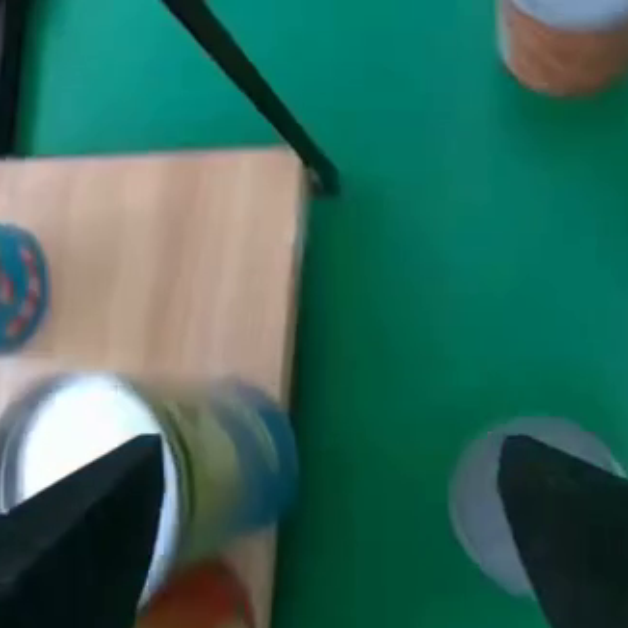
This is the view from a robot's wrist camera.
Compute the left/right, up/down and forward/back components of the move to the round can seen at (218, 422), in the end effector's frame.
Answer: Left: 3.0 cm, then down: 3.8 cm, then forward: 9.1 cm.
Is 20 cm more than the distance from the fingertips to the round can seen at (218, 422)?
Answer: Yes.
